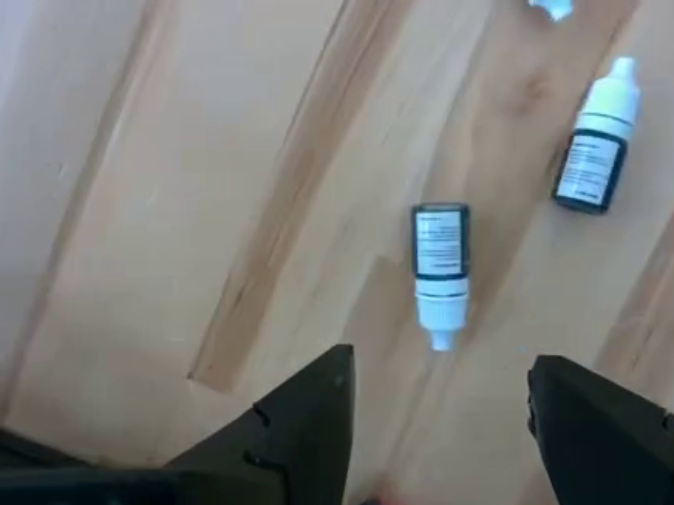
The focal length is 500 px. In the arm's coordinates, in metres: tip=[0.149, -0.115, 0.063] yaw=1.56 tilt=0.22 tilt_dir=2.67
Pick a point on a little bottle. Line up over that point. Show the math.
Little bottle: at (439, 275)
Where the gripper would land: (414, 312)
Offset right in the picture ≈ 0.007 m
Offset up in the picture ≈ 0.013 m
Picture right, in the arm's axes = (cos(yaw), sin(yaw)) = (cos(1.56), sin(1.56)) = (0.011, 1.000)
Picture up, in the arm's axes = (-sin(yaw), cos(yaw)) = (-1.000, 0.011)
Move = offset right * picture right + offset up * picture up = 0.007 * (0.011, 1.000) + 0.013 * (-1.000, 0.011) = (-0.013, 0.007) m
New position = tip + move = (0.149, -0.115) + (-0.013, 0.007) = (0.136, -0.108) m
Distance to move = sqrt((-0.013)^2 + 0.007^2) = 0.015 m
Already lined up (within 0.02 m)? 0.015 < 0.02, so yes
